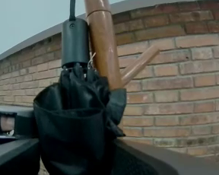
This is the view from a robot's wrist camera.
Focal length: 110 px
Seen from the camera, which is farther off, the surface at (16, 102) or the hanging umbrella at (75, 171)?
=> the surface at (16, 102)
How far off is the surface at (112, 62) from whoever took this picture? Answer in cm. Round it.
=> 13cm
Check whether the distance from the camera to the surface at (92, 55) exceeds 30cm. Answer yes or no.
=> no
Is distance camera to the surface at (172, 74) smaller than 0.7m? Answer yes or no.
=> yes
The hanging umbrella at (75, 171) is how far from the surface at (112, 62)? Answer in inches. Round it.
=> 4in
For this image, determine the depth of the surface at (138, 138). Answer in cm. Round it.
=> 59cm
